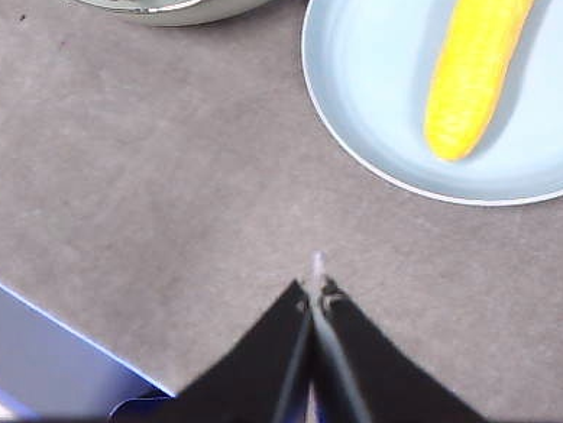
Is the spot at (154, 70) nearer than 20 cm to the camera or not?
No.
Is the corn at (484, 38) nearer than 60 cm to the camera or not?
Yes.
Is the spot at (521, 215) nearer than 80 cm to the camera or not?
Yes.
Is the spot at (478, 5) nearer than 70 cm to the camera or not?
Yes.
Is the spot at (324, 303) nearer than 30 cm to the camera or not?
Yes.
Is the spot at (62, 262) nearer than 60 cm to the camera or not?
Yes.
